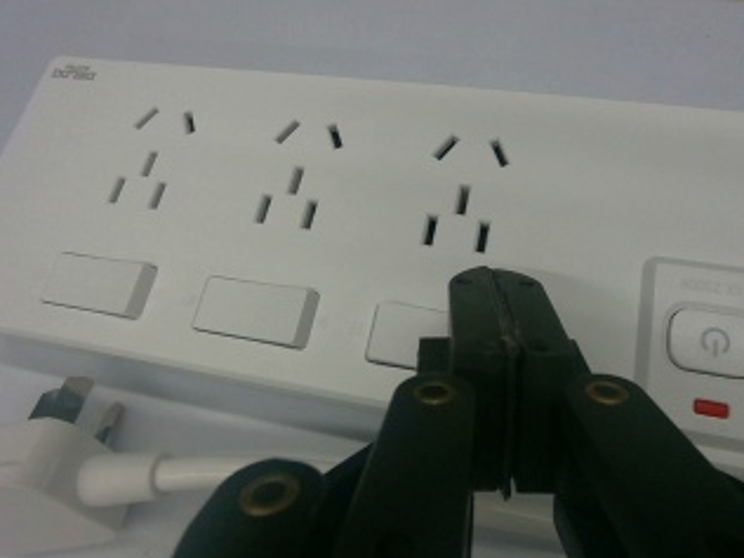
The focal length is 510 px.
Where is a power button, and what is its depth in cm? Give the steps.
Position in the image: (712, 335)
Opposite edges: (711, 372), (718, 313)
Span in pixels = √((718 - 711)² + (372 - 313)²) = 59 px
Physical span ≈ 1.2 cm
Depth = focal length · physical span / span in pixels = 510 · 1.2 / 59 = 10.4 cm
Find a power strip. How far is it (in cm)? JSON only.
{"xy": [229, 220], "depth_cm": 13.0}
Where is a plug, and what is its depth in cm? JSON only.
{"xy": [20, 512], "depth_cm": 11.0}
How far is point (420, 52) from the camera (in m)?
0.174
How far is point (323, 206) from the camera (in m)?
0.128
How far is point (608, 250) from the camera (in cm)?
11.6
